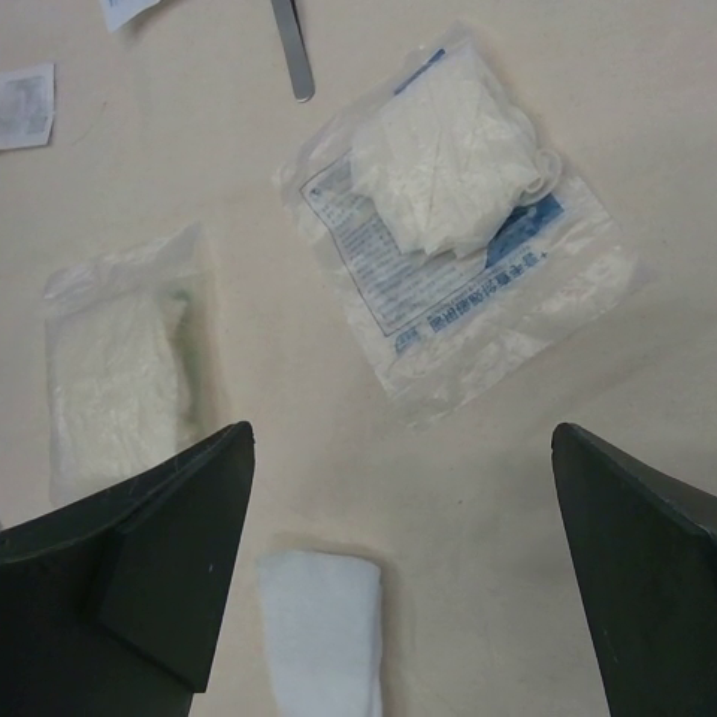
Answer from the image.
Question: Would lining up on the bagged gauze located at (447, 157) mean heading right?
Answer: yes

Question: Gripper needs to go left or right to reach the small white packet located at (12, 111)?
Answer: left

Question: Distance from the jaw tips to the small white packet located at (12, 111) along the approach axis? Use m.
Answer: 0.249 meters

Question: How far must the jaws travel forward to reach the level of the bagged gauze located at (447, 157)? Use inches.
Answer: 4.6 inches

